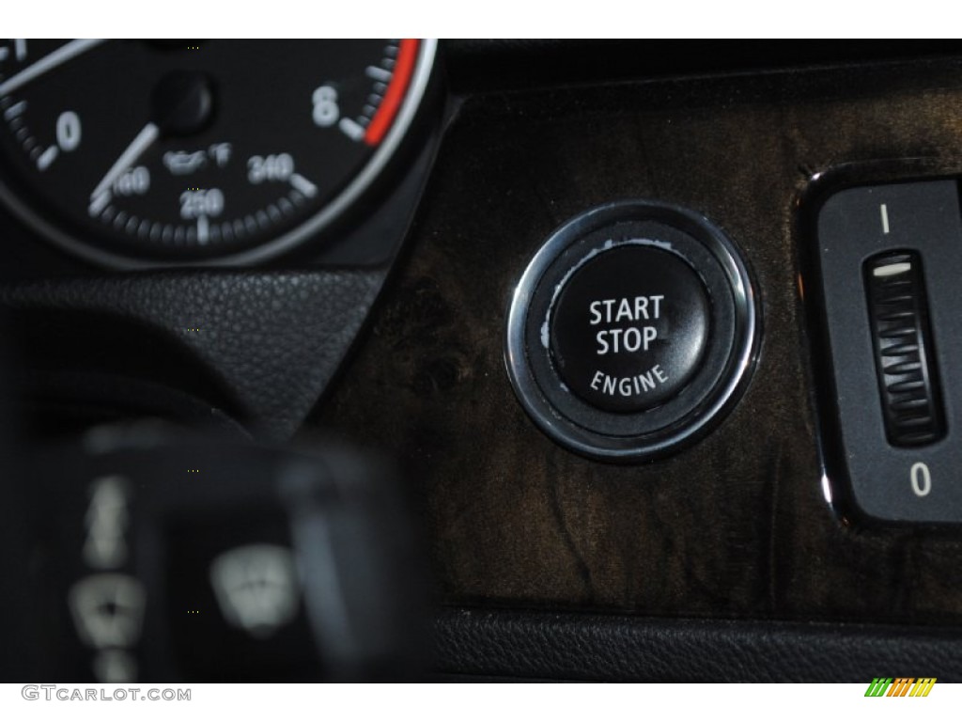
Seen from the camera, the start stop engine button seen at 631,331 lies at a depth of 263 millimeters.
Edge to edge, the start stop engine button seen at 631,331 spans 43 millimeters.
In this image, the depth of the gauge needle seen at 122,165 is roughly 290 millimeters.
